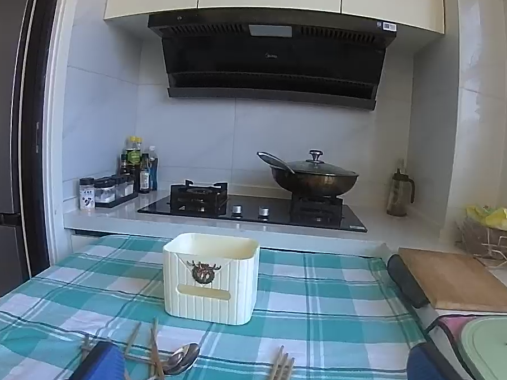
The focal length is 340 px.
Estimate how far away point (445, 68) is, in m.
0.953
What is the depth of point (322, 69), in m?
1.204
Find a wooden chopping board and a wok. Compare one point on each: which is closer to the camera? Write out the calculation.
Wooden chopping board: pixel (454, 282), depth: about 62.1 cm
Wok: pixel (312, 179), depth: about 109.1 cm
Comparison: 62.1 < 109.1
Closer: wooden chopping board
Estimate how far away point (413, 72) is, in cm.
129.5
